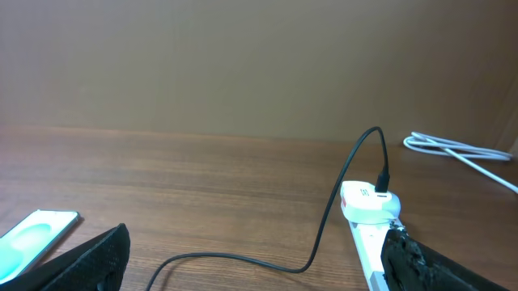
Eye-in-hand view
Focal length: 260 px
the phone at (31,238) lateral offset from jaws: Left by 11.0 in.
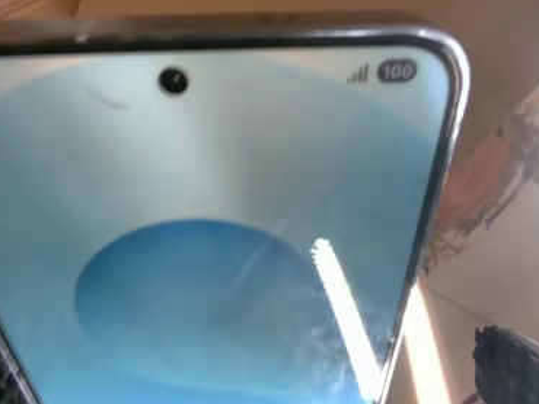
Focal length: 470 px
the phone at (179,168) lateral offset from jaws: Left by 0.4 in.
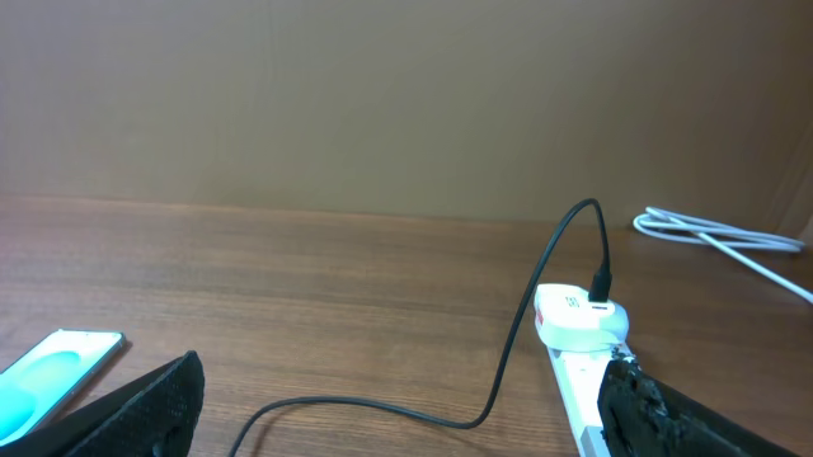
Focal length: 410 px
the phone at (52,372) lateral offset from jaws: Left by 11.0 in.
